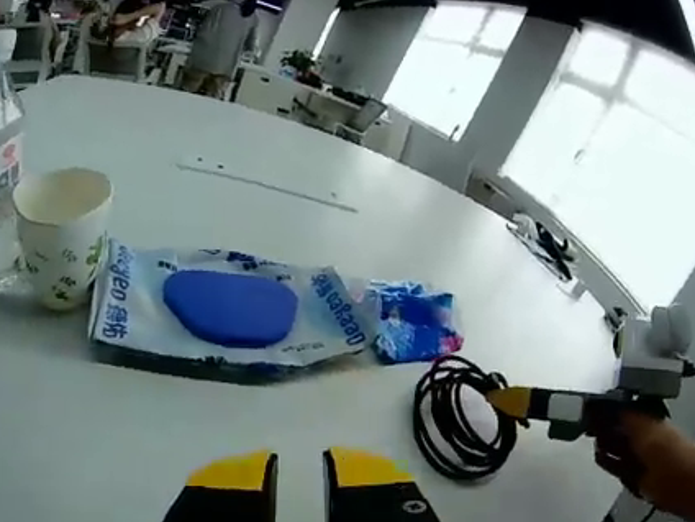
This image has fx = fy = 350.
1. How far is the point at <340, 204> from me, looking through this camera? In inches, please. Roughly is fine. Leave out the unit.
22
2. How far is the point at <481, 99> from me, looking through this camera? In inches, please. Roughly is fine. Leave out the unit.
120
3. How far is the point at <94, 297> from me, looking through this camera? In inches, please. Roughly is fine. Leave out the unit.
7
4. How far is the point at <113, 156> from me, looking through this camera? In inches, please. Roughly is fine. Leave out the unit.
15
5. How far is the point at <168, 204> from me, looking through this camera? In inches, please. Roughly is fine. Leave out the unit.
13
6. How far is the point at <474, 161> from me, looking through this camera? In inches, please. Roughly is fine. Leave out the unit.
120
